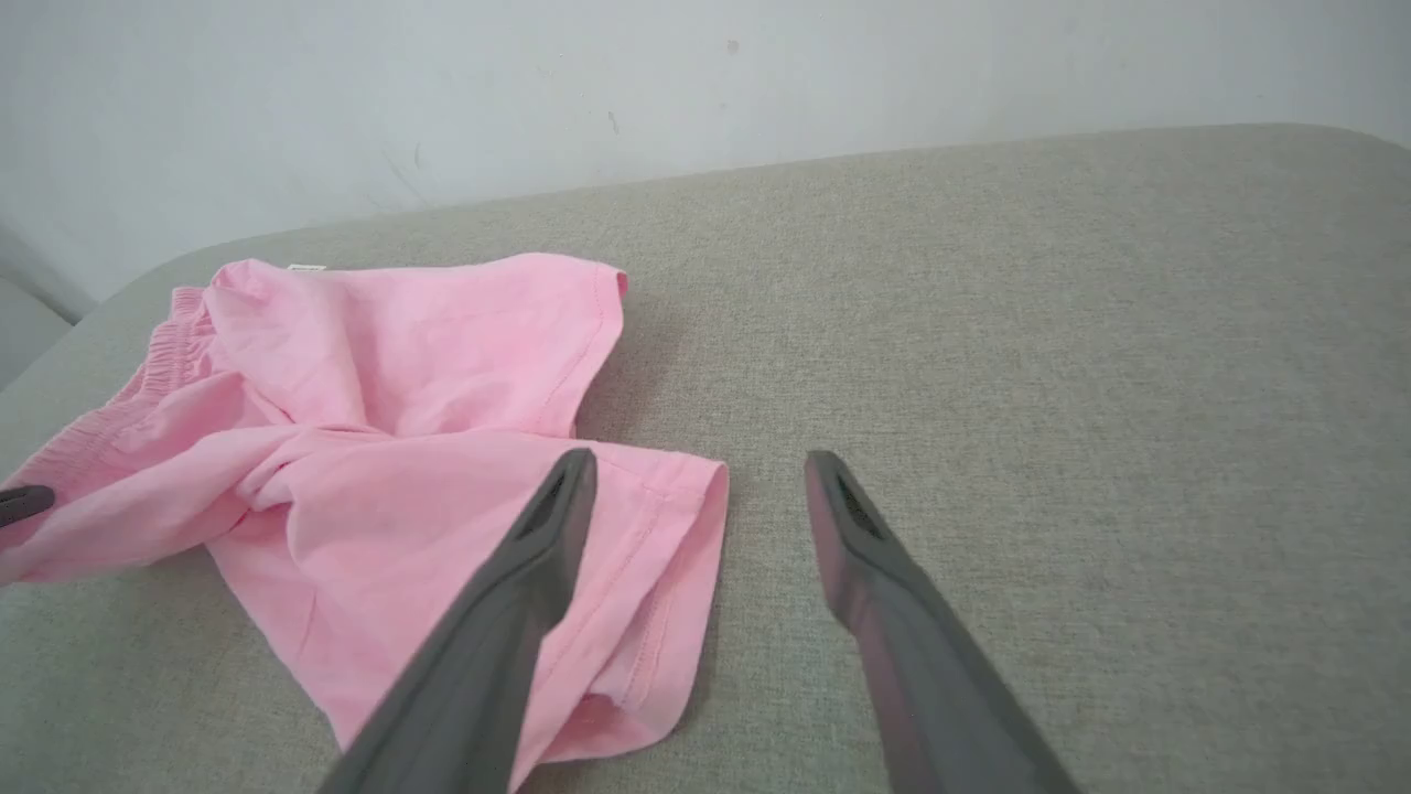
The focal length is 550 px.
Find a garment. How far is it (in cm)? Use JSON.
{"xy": [331, 437], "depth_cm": 19.7}
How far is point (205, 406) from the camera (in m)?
0.243
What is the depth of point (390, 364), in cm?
25.7
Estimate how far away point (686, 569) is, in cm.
17.8
